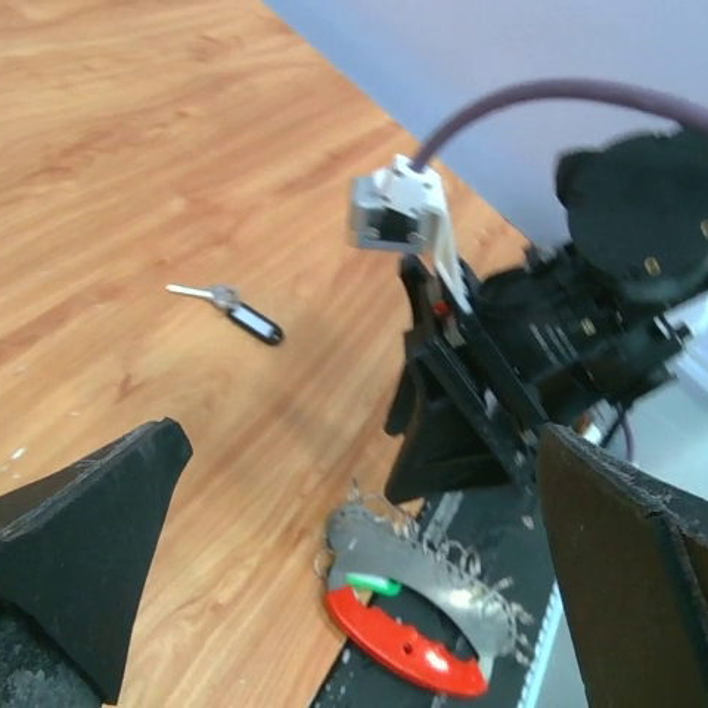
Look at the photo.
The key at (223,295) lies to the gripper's left.
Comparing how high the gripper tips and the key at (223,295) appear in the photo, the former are lower.
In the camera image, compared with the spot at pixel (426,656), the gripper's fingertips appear higher.
